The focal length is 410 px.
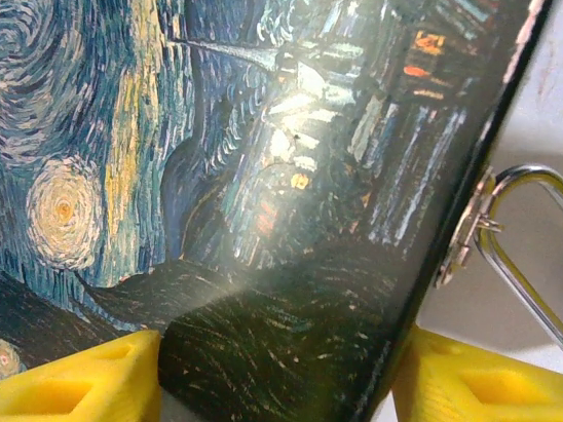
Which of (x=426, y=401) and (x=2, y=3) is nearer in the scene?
(x=426, y=401)

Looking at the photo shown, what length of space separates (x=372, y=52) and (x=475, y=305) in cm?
10.7

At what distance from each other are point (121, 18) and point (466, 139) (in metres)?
0.08

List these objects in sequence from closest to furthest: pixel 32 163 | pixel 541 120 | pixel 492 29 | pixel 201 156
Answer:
pixel 492 29 < pixel 201 156 < pixel 32 163 < pixel 541 120

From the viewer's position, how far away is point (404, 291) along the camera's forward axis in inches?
2.69

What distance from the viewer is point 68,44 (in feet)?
0.33

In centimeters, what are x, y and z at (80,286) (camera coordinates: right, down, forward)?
(-5.1, 1.9, 10.1)

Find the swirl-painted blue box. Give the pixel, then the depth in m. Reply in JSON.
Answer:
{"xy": [200, 161], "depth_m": 0.084}

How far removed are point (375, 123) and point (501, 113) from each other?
0.02 metres

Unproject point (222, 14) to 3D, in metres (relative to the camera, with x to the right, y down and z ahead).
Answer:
(-0.012, -0.040, 0.080)

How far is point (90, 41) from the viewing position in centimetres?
9.7

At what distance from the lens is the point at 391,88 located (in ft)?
0.22

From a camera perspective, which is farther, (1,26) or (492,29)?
(1,26)

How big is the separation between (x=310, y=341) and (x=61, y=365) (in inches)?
1.84

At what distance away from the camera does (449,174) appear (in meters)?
0.06

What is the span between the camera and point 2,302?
115 mm

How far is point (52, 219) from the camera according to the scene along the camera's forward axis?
4.12 inches

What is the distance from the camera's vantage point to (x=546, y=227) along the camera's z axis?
130mm
